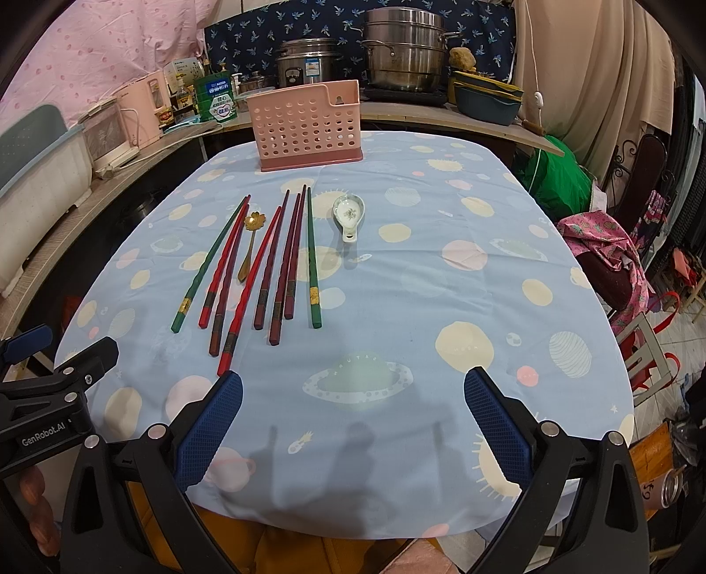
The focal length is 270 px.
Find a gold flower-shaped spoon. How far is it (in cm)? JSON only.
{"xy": [249, 243], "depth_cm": 29.8}
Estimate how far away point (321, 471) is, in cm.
14.4
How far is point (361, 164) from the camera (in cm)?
41.9
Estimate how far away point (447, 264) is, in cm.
25.6
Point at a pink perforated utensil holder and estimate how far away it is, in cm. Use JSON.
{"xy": [306, 130], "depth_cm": 38.7}
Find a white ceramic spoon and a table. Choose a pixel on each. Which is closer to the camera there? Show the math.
White ceramic spoon: pixel (348, 216), depth: about 31.2 cm
Table: pixel (441, 309), depth: about 22.2 cm
Comparison: 22.2 < 31.2
Closer: table
